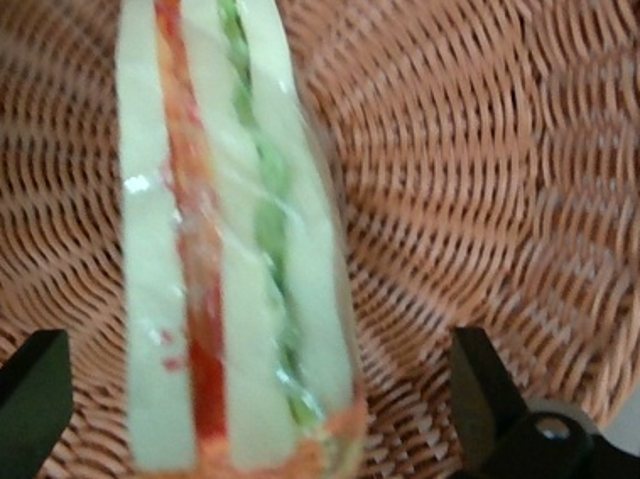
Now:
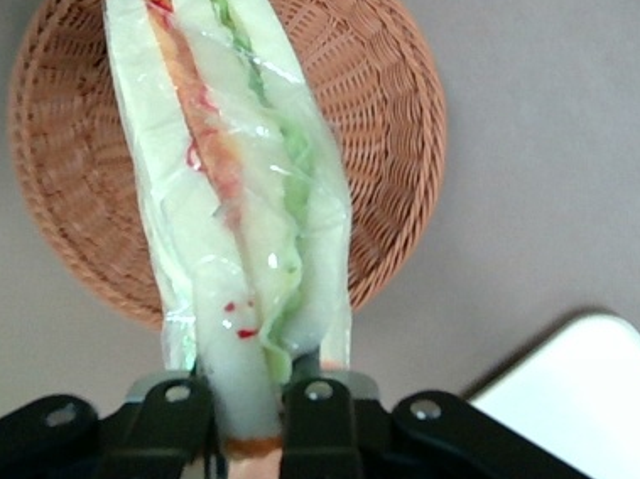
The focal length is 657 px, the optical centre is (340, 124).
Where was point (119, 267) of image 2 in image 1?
out of view
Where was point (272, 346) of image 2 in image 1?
moved
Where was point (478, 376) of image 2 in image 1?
out of view
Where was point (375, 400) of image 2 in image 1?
on the gripper
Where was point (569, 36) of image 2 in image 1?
out of view
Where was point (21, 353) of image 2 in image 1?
out of view
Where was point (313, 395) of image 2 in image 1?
on the gripper
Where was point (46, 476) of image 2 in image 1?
on the gripper
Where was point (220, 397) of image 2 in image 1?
on the gripper
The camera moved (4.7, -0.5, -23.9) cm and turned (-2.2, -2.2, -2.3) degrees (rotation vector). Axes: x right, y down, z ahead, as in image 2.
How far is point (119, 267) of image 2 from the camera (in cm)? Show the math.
In image 1: out of view, so can't triangulate
Depth ≈ 47.1 cm
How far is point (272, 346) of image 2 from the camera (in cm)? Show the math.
In image 1: it moved, so can't triangulate
Depth ≈ 13.3 cm
